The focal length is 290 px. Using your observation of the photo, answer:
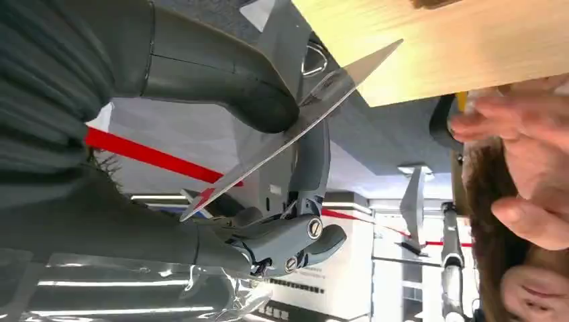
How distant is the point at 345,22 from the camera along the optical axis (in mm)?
390

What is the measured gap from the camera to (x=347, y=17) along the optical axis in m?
0.380

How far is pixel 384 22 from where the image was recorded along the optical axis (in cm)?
38.2

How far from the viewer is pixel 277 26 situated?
1.199 metres

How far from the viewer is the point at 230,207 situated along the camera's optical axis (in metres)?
1.031

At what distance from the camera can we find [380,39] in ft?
1.359

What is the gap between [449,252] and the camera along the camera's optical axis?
4.954 ft

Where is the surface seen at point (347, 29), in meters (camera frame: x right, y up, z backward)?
(0.087, 0.185, -0.400)

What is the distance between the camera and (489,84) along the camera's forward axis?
0.481 m

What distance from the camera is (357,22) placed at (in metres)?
0.388
